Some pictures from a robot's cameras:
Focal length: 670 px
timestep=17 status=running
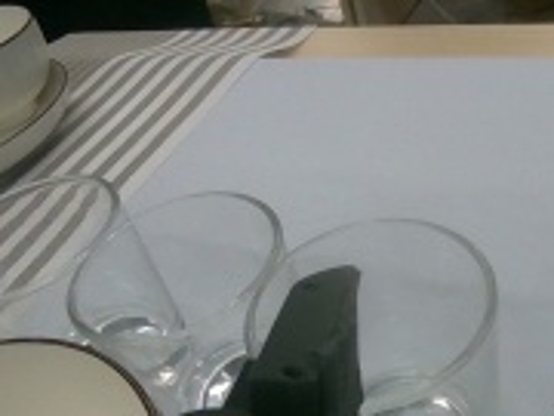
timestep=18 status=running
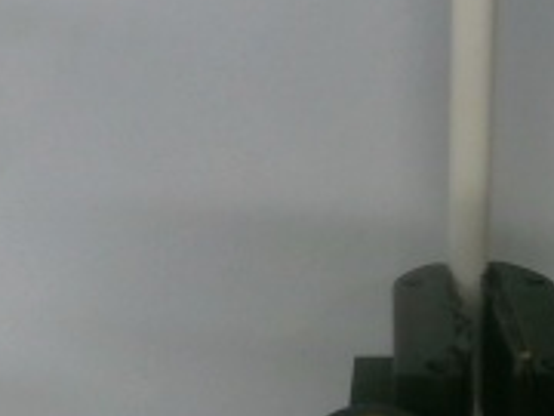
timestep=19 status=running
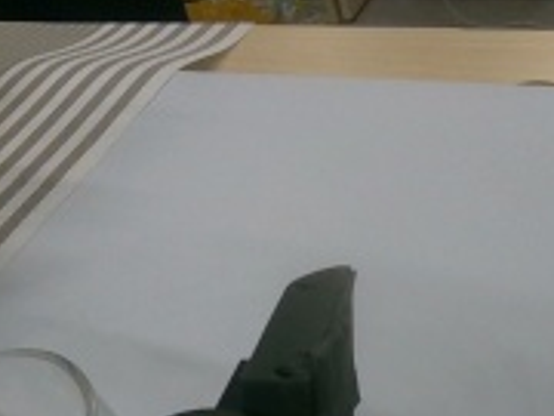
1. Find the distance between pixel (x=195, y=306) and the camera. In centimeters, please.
31.6 centimetres
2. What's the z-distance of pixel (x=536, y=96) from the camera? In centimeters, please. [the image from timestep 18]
11.2 centimetres
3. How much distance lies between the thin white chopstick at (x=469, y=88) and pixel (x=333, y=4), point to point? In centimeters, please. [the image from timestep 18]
2.9 centimetres
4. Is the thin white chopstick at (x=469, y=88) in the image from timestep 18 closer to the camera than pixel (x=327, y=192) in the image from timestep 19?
Yes
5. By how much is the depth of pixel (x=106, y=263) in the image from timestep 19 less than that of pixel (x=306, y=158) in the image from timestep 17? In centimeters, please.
6.4 centimetres
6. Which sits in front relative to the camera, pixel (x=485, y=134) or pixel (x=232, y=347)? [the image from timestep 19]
Pixel (x=232, y=347)
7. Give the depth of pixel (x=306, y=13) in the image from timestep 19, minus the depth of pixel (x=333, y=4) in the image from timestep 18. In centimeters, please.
186.8 centimetres
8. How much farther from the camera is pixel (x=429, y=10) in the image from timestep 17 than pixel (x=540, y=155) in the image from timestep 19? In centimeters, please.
183.3 centimetres
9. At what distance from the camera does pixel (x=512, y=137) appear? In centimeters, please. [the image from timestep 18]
11.3 centimetres
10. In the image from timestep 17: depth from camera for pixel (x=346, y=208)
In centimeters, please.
37.1 centimetres
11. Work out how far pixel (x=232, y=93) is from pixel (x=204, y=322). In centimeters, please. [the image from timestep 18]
4.2 centimetres
